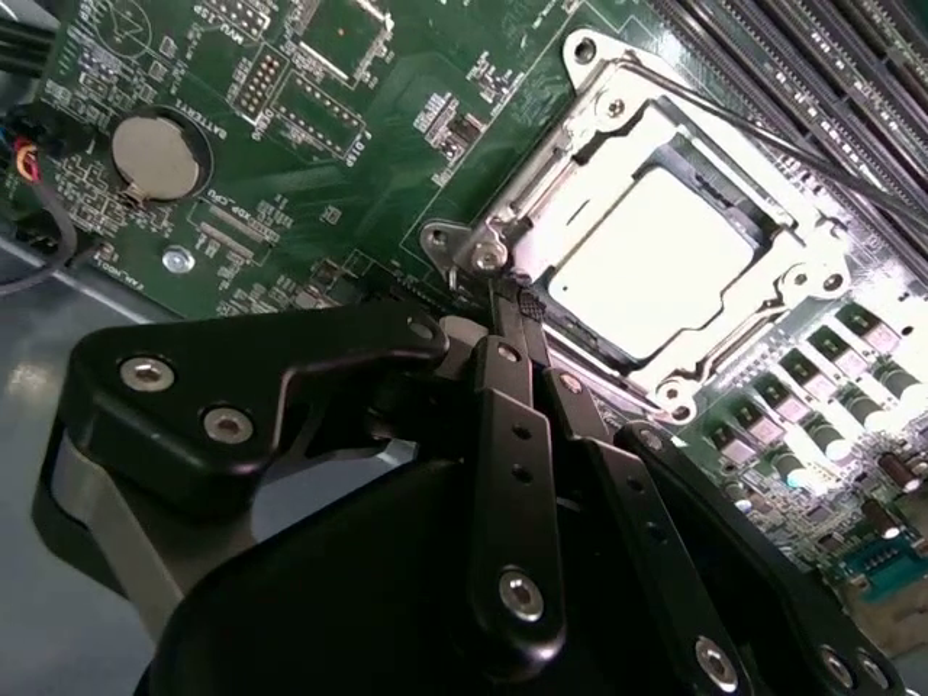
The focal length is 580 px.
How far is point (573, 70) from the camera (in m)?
0.13
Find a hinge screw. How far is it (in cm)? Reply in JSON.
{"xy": [489, 255], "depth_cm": 14.7}
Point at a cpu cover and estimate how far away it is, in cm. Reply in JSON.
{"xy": [580, 160], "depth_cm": 13.5}
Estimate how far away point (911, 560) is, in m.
0.20
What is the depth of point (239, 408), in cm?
7.6
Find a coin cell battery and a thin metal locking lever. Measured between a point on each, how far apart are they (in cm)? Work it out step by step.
Coin cell battery: pixel (155, 157), depth ≈ 13.4 cm
Thin metal locking lever: pixel (777, 142), depth ≈ 13.7 cm
Offset in the image plane ≈ 14.8 cm
Depth offset = 13.7 - 13.4 = 0.3 cm
Total distance = √(offset in the image plane² + depth offset²) = √(14.8² + 0.3²) = 14.8 cm
